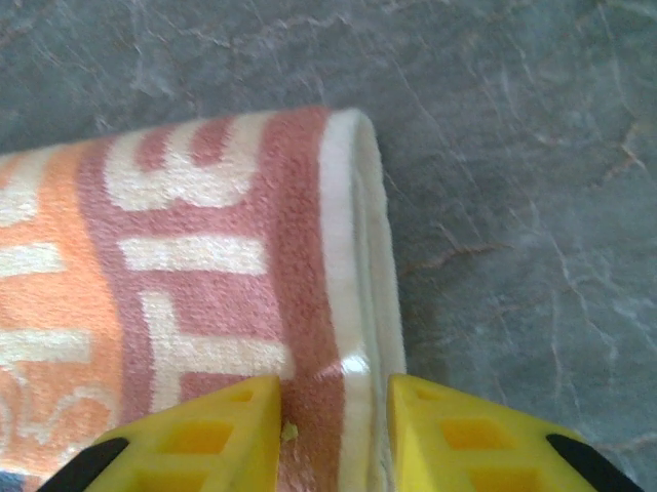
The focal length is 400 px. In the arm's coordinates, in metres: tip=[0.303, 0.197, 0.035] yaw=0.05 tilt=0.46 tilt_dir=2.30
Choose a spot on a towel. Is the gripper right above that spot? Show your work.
Towel: pixel (183, 260)
Spot straight below the gripper: (334, 393)
Gap right in the picture ≈ -0.037 m
Gap up in the picture ≈ 0.031 m
Picture right, in the arm's axes = (cos(yaw), sin(yaw)) = (cos(0.05), sin(0.05)) = (0.999, 0.050)
Picture up, in the arm's axes = (-sin(yaw), cos(yaw)) = (-0.050, 0.999)
Move = gap right × picture right + gap up × picture up = -0.037 × (0.999, 0.050) + 0.031 × (-0.050, 0.999) = (-0.039, 0.029) m
Goal = tip + move = (0.303, 0.197) + (-0.039, 0.029) = (0.264, 0.226) m
Distance to move = √((-0.039)² + 0.029²) = 0.049 m
Lined up (within 0.02 m)? 0.049 ≥ 0.02, so no
